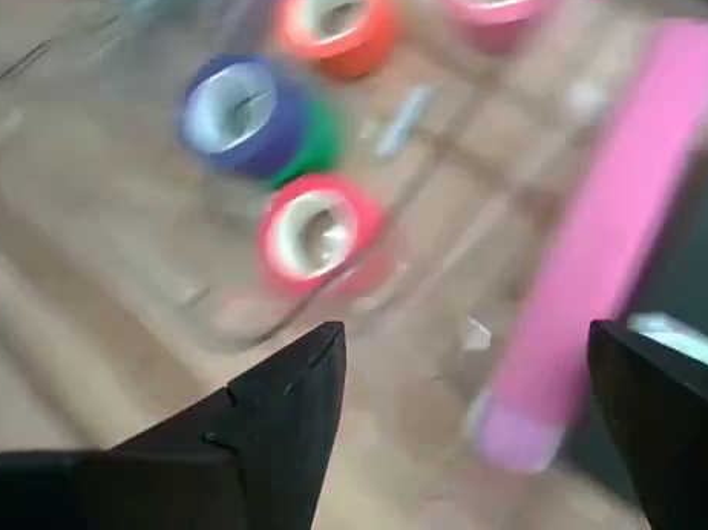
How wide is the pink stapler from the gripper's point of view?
0.033 metres

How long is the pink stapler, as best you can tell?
0.178 metres

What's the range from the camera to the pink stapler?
0.175 metres

